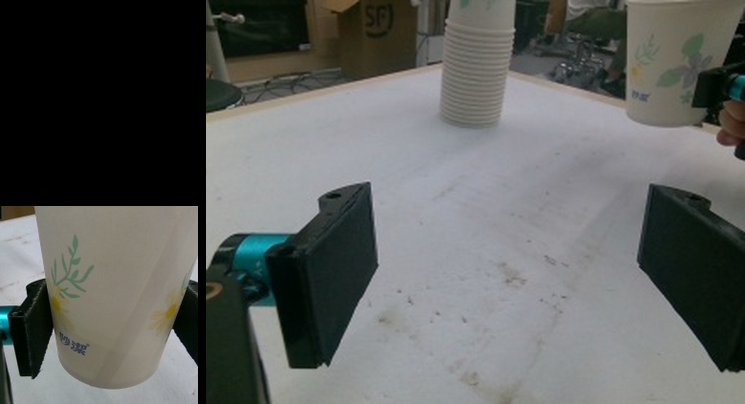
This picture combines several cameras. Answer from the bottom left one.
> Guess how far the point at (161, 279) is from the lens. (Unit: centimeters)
6.9
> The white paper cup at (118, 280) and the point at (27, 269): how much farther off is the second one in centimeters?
26.4
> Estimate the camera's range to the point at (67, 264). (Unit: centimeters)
6.9
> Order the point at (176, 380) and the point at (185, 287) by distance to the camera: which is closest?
point at (185, 287)
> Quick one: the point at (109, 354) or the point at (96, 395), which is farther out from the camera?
point at (96, 395)
